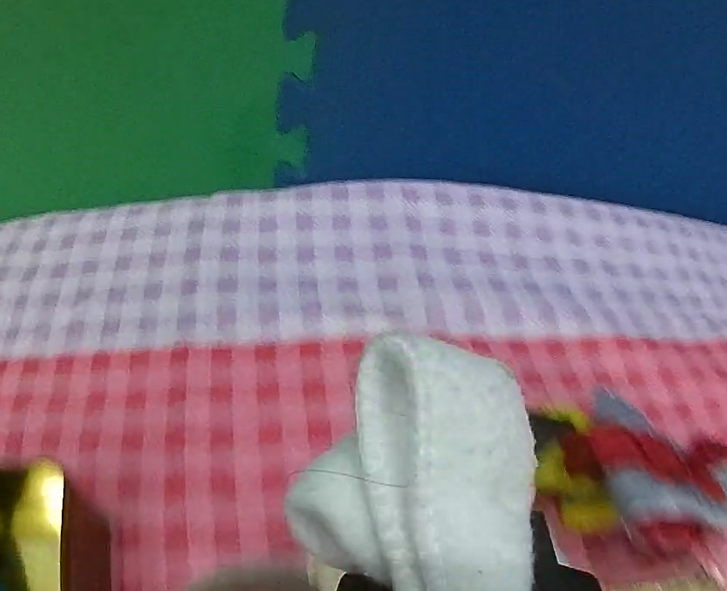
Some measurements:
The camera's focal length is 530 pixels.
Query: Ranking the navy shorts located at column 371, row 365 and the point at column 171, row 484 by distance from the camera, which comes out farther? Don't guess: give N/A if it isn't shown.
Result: N/A
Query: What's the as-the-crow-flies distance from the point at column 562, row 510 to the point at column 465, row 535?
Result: 6.8 inches
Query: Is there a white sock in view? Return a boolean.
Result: true
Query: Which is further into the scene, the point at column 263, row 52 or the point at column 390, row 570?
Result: the point at column 263, row 52
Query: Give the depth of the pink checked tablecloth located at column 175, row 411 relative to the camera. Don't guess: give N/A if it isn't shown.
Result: 10.4 inches
